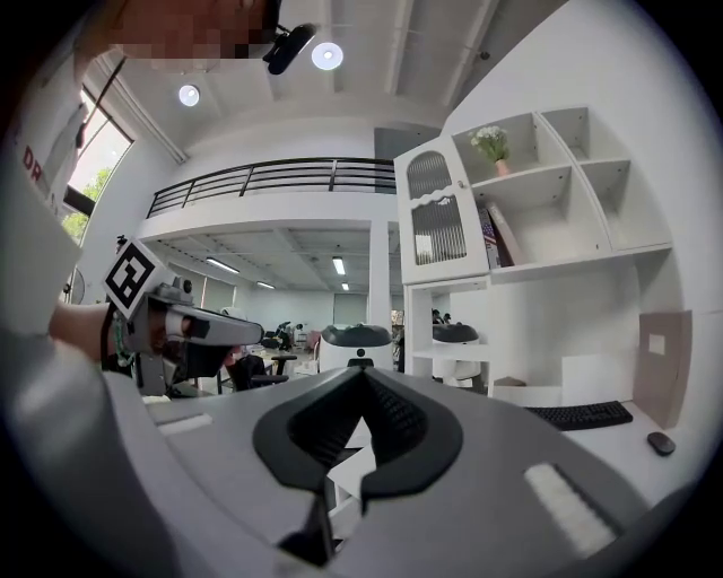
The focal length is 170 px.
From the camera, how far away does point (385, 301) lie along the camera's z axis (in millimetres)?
1932

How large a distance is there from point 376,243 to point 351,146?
215.7cm

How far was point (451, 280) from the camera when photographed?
1.721 ft

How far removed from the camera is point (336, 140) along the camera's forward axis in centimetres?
261.8

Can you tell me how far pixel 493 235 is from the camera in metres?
0.499

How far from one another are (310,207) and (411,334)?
6.940 feet

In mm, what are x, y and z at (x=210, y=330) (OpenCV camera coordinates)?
(-152, 43, 133)

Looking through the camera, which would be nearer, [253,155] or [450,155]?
[450,155]

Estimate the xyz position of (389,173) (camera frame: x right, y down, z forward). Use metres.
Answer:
(0.410, -1.855, 2.475)

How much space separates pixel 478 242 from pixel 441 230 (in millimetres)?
138

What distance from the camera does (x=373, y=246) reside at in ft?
6.667

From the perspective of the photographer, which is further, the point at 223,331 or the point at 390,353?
the point at 390,353

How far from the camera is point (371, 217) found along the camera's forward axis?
2080 mm

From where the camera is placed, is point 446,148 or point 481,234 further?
point 446,148

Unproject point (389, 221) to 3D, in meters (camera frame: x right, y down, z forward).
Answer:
(0.321, -0.829, 2.087)

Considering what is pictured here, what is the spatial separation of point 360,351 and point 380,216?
1694mm

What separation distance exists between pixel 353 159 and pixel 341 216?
1.234m

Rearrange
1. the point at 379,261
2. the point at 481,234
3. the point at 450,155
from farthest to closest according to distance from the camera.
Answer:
the point at 379,261
the point at 450,155
the point at 481,234

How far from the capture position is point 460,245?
0.508m

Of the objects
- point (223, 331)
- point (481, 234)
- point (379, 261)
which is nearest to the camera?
point (223, 331)

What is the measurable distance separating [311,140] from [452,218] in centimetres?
352.8

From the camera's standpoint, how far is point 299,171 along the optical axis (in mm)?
2389

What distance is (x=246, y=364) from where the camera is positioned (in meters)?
1.054
